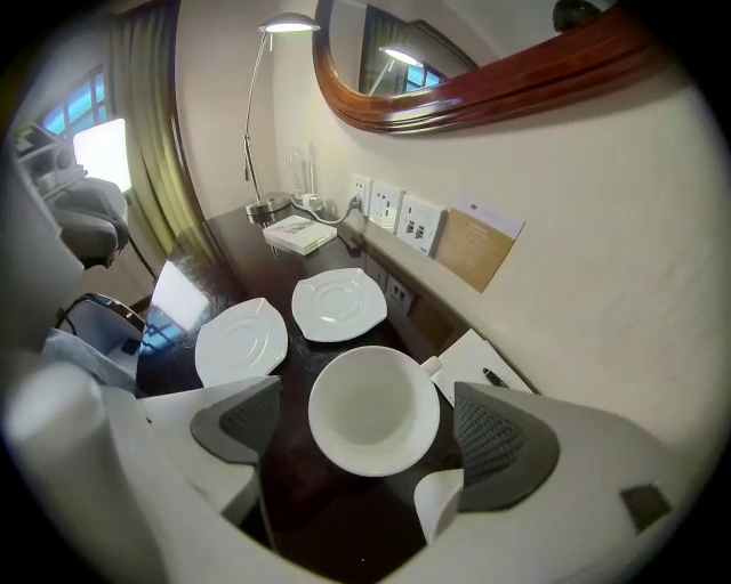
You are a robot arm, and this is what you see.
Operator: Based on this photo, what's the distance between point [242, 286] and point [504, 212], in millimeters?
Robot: 430 mm
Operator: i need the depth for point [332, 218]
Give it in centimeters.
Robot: 51.0 cm
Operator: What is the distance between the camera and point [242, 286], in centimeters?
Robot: 28.5 cm
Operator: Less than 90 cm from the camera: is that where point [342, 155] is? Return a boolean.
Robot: True
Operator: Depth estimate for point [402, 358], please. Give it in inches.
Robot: 3.6 in
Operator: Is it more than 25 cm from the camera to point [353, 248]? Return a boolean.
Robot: True
